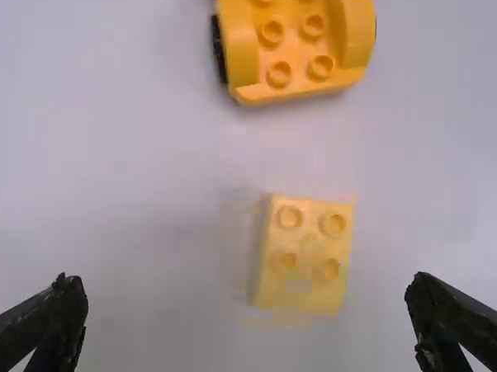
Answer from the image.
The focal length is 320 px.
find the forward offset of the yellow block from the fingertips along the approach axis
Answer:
24 mm
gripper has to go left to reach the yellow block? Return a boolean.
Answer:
False
